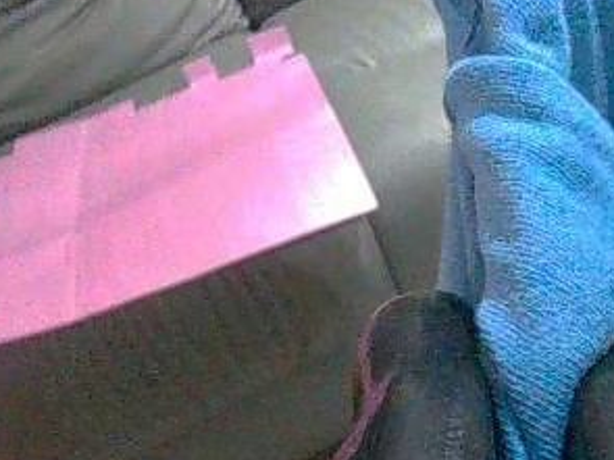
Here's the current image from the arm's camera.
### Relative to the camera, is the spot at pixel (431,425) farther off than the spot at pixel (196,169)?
no

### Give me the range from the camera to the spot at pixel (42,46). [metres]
1.130 m or so.

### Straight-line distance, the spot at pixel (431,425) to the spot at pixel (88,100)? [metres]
Estimated: 1.142 m.

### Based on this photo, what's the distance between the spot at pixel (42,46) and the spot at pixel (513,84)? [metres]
Around 1.104 m, point to point.

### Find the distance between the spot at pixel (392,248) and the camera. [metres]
Around 0.813 m.

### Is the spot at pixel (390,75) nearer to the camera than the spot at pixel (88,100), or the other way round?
Going with the spot at pixel (390,75).

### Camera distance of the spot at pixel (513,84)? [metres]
Looks like 0.102 m.

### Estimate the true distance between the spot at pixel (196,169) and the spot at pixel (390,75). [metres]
I'd say 0.219 m.

